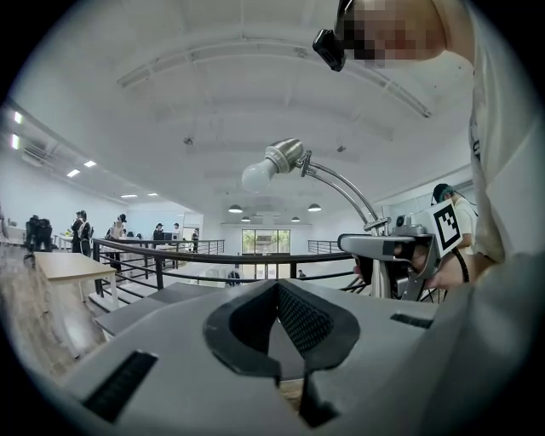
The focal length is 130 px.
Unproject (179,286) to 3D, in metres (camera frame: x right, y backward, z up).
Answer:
(-0.866, -0.938, -0.636)

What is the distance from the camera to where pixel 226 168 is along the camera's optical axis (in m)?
4.534

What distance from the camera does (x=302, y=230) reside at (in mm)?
8064

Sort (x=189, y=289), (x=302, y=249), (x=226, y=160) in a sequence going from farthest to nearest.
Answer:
(x=302, y=249) > (x=226, y=160) > (x=189, y=289)

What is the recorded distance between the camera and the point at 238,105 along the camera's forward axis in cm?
209.1

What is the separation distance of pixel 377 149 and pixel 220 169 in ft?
17.642

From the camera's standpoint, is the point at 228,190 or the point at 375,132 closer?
the point at 375,132

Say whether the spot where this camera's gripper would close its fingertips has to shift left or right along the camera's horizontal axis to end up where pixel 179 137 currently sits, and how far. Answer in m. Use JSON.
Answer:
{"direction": "left", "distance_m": 2.647}

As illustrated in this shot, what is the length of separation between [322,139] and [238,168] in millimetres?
3054

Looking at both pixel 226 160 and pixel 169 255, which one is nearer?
pixel 169 255

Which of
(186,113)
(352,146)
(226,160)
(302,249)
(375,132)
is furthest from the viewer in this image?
(302,249)

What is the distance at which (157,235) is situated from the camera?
3.823 meters

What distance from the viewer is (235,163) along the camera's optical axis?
4.269 meters

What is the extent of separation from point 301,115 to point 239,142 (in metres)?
1.836

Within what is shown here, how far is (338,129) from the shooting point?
8.621 ft

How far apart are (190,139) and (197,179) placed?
9.628 feet

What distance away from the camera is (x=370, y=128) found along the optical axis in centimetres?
235.7

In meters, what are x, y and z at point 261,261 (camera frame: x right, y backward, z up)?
(-0.123, -1.188, -0.427)

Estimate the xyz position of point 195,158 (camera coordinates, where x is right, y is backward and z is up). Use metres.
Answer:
(-2.682, -3.785, 2.007)

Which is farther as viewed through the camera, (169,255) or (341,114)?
(341,114)

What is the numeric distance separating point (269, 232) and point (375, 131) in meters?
7.055

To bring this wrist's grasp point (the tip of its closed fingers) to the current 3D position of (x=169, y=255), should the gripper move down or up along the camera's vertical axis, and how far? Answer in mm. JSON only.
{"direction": "down", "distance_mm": 336}

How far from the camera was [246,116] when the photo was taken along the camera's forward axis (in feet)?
7.928

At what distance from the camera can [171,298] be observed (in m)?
0.718

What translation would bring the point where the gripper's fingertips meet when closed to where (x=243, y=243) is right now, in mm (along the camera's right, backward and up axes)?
(-1897, -7811, -1637)

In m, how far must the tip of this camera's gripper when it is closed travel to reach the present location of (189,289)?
1.270

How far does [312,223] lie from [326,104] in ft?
22.726
